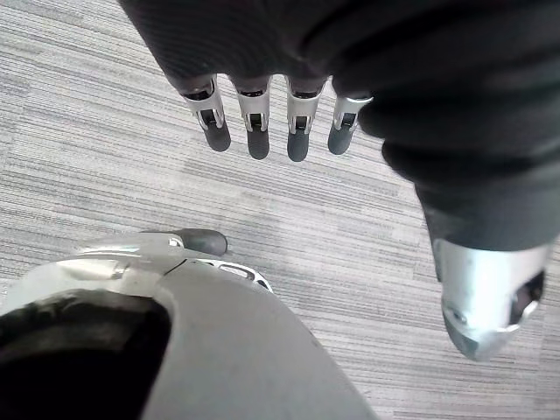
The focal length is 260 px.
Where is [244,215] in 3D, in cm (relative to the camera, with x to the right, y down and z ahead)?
(-9.5, -0.4, 58.6)

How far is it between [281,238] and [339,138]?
458mm

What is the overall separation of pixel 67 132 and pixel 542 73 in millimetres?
673

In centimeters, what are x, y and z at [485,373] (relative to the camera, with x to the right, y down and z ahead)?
(55.6, 43.8, 74.6)

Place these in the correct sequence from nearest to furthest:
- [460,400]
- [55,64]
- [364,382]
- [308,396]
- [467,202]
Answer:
1. [467,202]
2. [308,396]
3. [55,64]
4. [364,382]
5. [460,400]

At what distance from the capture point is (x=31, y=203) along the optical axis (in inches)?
19.37

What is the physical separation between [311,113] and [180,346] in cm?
12.6

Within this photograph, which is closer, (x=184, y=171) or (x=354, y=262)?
(x=184, y=171)

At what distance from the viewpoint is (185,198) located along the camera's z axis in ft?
1.821

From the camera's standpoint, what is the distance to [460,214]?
2.76 inches

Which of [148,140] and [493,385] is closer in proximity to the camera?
[148,140]

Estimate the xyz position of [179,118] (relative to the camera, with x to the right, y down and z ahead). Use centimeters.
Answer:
(-22.7, -20.8, 56.1)

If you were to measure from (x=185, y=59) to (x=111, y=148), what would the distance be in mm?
555

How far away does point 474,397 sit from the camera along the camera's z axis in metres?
0.731

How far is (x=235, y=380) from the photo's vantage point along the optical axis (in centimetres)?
9.2

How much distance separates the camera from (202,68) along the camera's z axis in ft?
0.279

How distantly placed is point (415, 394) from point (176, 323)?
78.9 centimetres

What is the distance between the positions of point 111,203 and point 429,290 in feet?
2.560

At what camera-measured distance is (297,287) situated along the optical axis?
0.610 metres

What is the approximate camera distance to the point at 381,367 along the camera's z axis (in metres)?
0.657

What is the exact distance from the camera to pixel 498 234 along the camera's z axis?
6.9 centimetres

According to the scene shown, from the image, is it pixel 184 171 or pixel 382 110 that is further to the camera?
pixel 184 171

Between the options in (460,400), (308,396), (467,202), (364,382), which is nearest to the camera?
(467,202)
